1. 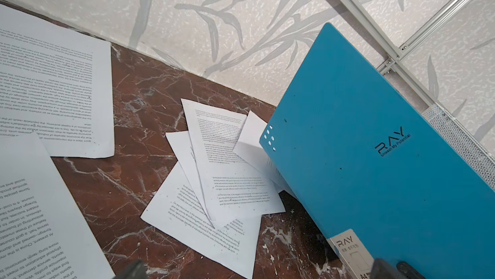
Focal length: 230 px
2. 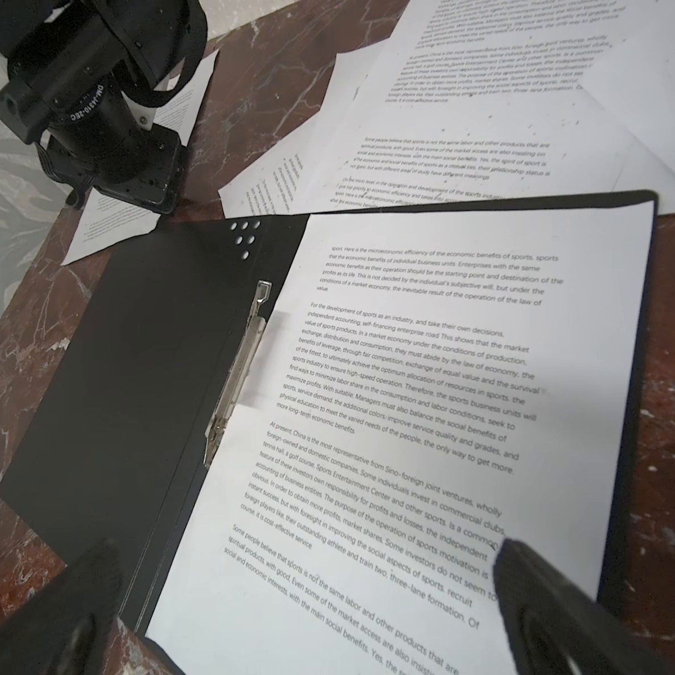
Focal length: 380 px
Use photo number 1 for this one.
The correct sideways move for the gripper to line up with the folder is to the right.
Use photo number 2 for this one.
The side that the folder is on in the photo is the left.
